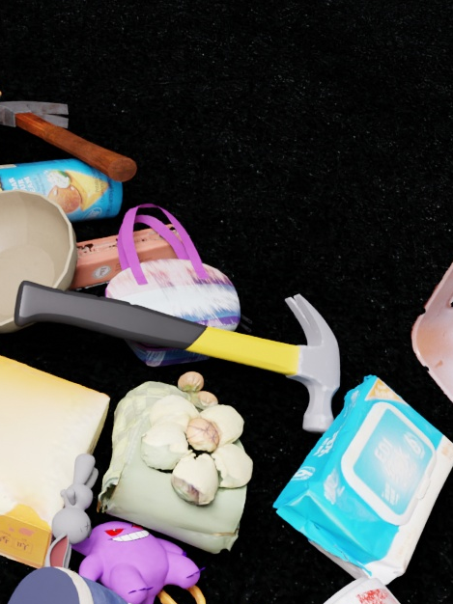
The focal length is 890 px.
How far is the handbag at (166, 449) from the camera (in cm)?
73.4
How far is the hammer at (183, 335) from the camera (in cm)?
81.2
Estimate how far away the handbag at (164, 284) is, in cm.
89.9
